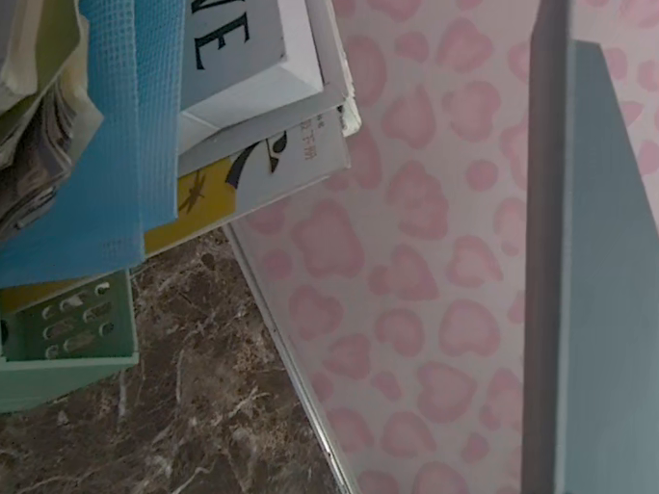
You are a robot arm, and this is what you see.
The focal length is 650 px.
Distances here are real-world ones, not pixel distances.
Between the spot at (217, 206) and the spot at (50, 393), the distance is 15.2cm.
Between the spot at (299, 175) and the spot at (360, 81), the object deeper in the scene is the spot at (360, 81).
The camera is separated from the spot at (224, 83) by 33.8cm.
Measured from the camera, the farther of the spot at (50, 393) and the spot at (282, 288) is the spot at (282, 288).
From the lens, the spot at (209, 331) is about 65.6cm away.
